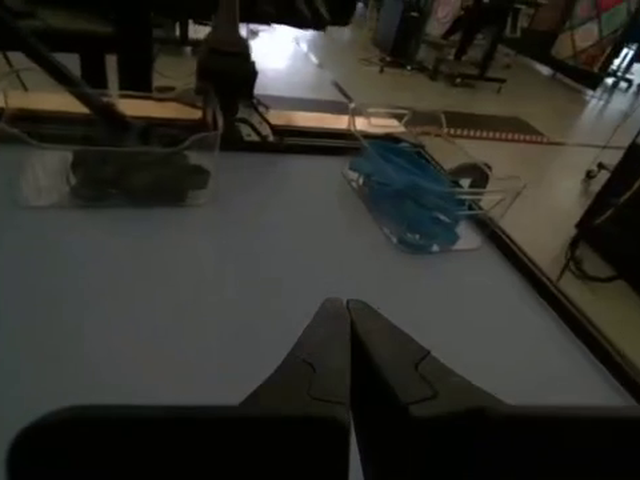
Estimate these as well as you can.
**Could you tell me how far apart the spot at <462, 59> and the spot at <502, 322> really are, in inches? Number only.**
193.7

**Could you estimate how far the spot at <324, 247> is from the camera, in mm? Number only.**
547

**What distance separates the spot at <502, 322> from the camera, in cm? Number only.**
51.0

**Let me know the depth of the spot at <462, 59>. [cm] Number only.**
477.4

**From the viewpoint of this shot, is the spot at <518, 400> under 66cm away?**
Yes

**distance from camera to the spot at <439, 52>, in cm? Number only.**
461.2

